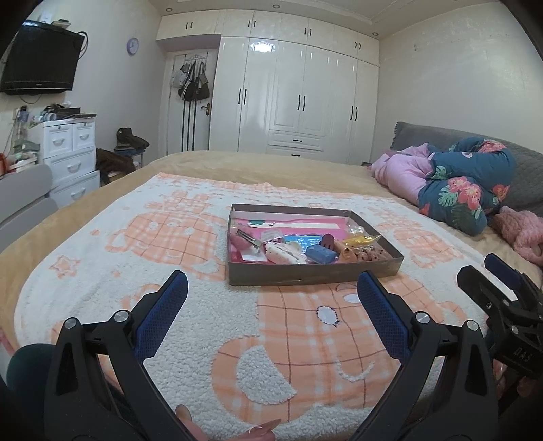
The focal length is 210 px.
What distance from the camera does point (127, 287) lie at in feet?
0.738

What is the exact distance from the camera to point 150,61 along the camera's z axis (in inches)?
77.51

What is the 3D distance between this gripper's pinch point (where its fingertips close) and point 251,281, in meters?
0.160

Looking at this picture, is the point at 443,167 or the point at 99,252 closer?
the point at 99,252

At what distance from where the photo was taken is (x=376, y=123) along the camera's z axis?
266.4 centimetres

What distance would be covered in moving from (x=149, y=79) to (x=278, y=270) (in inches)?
128.45

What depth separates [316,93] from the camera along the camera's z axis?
2487 millimetres

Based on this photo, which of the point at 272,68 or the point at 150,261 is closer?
the point at 150,261

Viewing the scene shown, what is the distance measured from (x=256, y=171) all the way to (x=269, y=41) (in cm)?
244.2

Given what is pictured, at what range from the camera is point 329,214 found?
1.672 ft

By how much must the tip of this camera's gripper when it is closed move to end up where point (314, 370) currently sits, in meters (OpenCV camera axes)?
(0.044, 0.118, 0.032)

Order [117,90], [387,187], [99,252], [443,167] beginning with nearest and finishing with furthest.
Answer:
[99,252], [443,167], [387,187], [117,90]

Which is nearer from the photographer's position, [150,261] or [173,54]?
[150,261]

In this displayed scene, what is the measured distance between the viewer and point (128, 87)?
1718mm

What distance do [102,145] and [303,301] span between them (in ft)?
7.736

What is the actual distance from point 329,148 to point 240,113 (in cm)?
133.0

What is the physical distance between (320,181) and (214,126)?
213.4 centimetres

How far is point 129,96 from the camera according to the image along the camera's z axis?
1.803m

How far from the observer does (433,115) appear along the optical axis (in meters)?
1.541

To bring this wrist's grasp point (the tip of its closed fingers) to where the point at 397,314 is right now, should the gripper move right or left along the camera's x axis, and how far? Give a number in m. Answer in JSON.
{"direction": "right", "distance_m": 0.052}

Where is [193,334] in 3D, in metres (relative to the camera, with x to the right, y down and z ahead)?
(-0.083, 0.126, 0.187)

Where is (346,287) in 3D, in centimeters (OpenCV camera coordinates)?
(11.6, 10.9, 29.4)

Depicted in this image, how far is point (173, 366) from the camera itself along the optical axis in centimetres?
14.8

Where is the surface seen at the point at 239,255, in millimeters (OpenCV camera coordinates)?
(-50, 61, 322)

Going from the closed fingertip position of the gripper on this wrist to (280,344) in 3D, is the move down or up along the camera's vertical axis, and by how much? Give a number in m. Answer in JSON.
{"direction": "down", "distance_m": 0.101}

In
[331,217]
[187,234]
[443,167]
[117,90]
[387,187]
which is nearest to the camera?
[187,234]

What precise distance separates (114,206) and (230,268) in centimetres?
39.9
